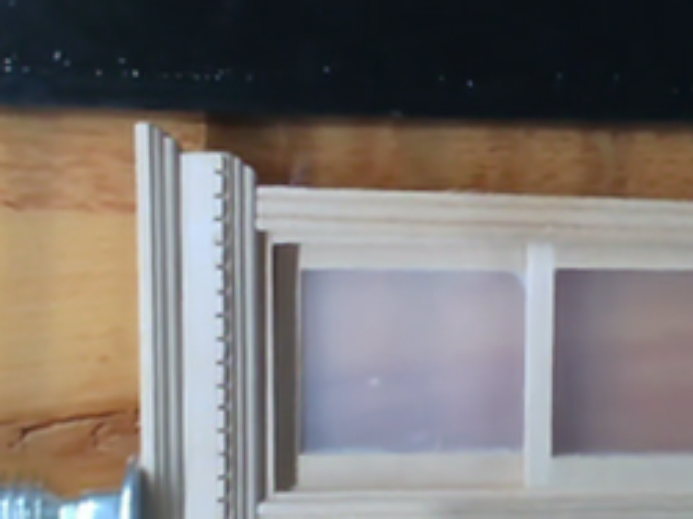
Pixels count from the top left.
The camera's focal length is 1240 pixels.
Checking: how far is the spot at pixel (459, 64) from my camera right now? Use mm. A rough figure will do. 254 mm
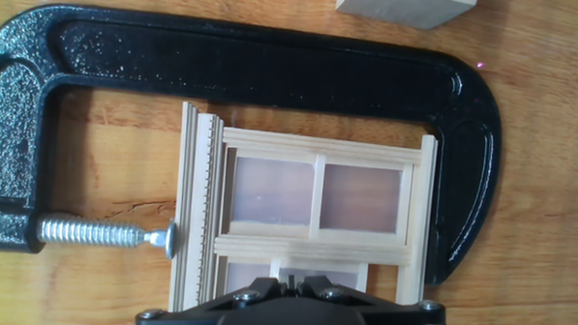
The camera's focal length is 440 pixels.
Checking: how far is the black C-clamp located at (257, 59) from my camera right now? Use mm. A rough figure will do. 251 mm
